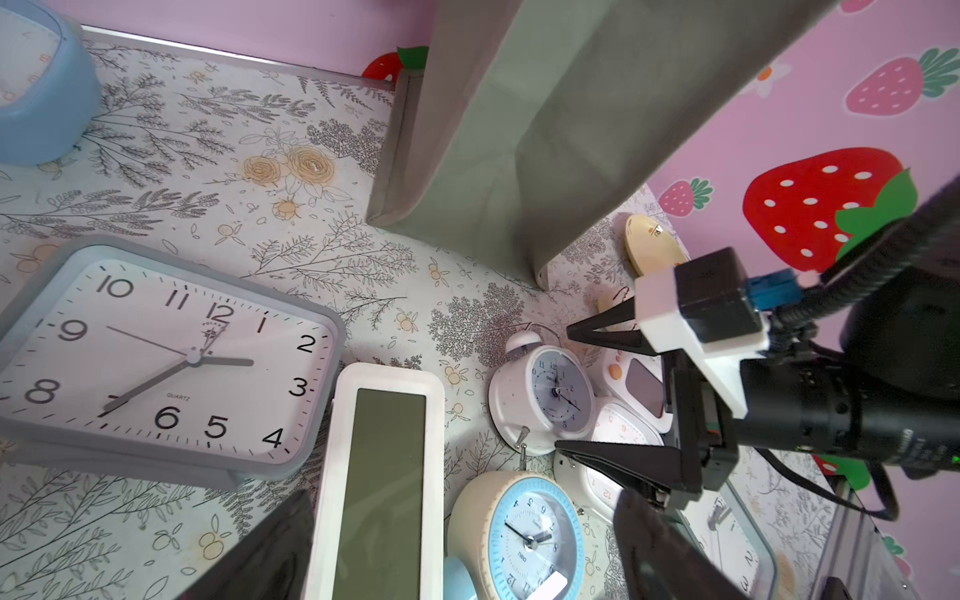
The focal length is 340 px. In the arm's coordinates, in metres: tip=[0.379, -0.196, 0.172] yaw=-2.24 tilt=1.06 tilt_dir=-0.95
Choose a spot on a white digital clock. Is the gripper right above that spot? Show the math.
White digital clock: at (378, 483)
Spot straight below the gripper: (378, 508)
Error right in the picture ≈ -0.001 m
Error up in the picture ≈ 0.012 m
Picture right, in the arm's axes = (cos(yaw), sin(yaw)) = (cos(-2.24), sin(-2.24)) = (-0.620, -0.784)
Picture up, in the arm's axes = (-sin(yaw), cos(yaw)) = (0.784, -0.620)
Move = error right × picture right + error up × picture up = -0.001 × (-0.620, -0.784) + 0.012 × (0.784, -0.620) = (0.010, -0.007) m
Target = tip + move = (0.379, -0.196) + (0.010, -0.007) = (0.389, -0.203) m
Distance to move = √(0.010² + (-0.007)²) = 0.012 m
Lined up (within 0.02 m)? 0.012 < 0.02, so yes
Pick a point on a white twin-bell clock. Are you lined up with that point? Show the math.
White twin-bell clock: at (546, 396)
Spot straight below the gripper: (378, 508)
Error right in the picture ≈ 0.130 m
Error up in the picture ≈ 0.076 m
Picture right, in the arm's axes = (cos(yaw), sin(yaw)) = (cos(-2.24), sin(-2.24)) = (-0.620, -0.784)
Picture up, in the arm's axes = (-sin(yaw), cos(yaw)) = (0.784, -0.620)
Move = error right × picture right + error up × picture up = 0.130 × (-0.620, -0.784) + 0.076 × (0.784, -0.620) = (-0.021, -0.149) m
Target = tip + move = (0.379, -0.196) + (-0.021, -0.149) = (0.358, -0.345) m
Distance to move = √((-0.021)² + (-0.149)²) = 0.150 m
Lined up (within 0.02 m)? 0.150 ≥ 0.02, so no
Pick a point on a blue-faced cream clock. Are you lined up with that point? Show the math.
Blue-faced cream clock: at (523, 536)
Spot straight below the gripper: (378, 508)
Error right in the picture ≈ 0.105 m
Error up in the picture ≈ -0.015 m
Picture right, in the arm's axes = (cos(yaw), sin(yaw)) = (cos(-2.24), sin(-2.24)) = (-0.620, -0.784)
Picture up, in the arm's axes = (-sin(yaw), cos(yaw)) = (0.784, -0.620)
Move = error right × picture right + error up × picture up = 0.105 × (-0.620, -0.784) + (-0.015) × (0.784, -0.620) = (-0.077, -0.073) m
Target = tip + move = (0.379, -0.196) + (-0.077, -0.073) = (0.302, -0.269) m
Distance to move = √((-0.077)² + (-0.073)²) = 0.106 m
Lined up (within 0.02 m)? 0.106 ≥ 0.02, so no
